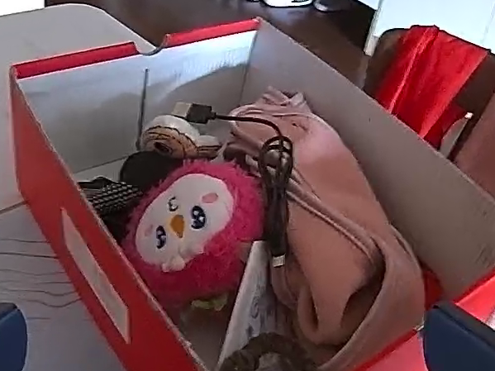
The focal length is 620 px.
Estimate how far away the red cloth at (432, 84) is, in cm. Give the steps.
Physical span ≈ 8.9 cm
Edges: (389, 65), (456, 96)
Span in pixels = √((456 - 389)² + (96 - 65)²) = 74 px
Distance from the camera = focal length × physical span / span in pixels = 620 × 8.9 / 74 = 74.6 cm
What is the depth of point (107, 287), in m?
0.317
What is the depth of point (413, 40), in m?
0.708
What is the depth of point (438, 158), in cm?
37.5
